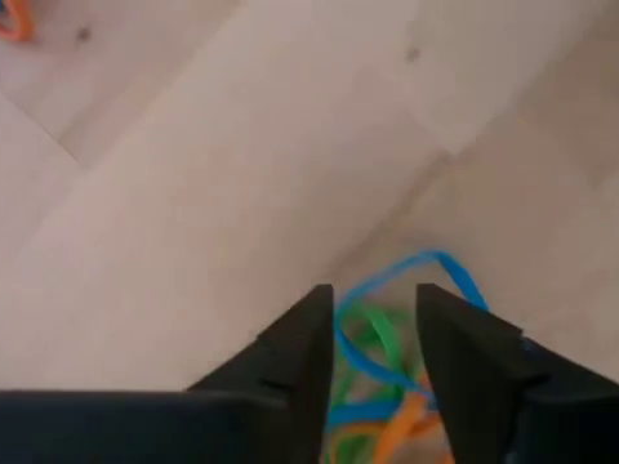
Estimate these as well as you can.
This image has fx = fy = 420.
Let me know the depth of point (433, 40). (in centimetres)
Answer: 14.7 centimetres
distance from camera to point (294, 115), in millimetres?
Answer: 153 millimetres
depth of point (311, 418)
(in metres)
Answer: 0.075 metres
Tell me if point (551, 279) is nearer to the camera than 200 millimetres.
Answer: yep
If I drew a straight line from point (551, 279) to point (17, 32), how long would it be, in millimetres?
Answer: 215 millimetres
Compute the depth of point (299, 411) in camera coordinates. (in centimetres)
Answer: 6.4 centimetres
